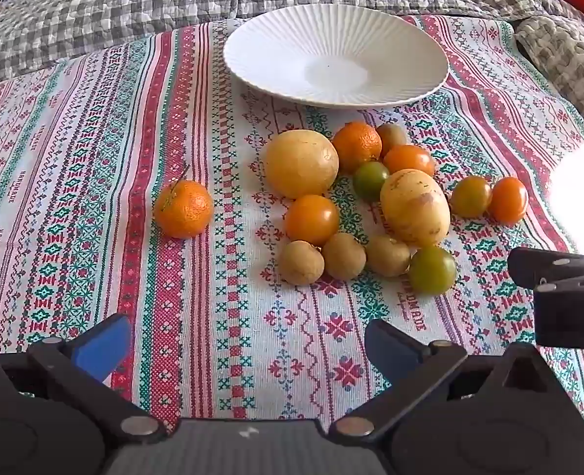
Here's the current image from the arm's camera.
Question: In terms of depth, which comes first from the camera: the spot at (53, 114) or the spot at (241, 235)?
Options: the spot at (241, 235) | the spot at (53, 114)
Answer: the spot at (241, 235)

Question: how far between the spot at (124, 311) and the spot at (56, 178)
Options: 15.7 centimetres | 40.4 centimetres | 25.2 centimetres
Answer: 15.7 centimetres

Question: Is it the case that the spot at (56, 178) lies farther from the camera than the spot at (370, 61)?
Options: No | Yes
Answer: No

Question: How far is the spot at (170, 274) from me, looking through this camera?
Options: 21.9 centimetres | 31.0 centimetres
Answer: 21.9 centimetres

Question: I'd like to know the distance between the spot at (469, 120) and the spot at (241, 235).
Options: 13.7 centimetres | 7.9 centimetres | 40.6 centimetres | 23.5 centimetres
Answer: 23.5 centimetres

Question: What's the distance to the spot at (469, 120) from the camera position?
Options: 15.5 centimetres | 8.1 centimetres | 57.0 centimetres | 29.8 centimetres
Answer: 29.8 centimetres

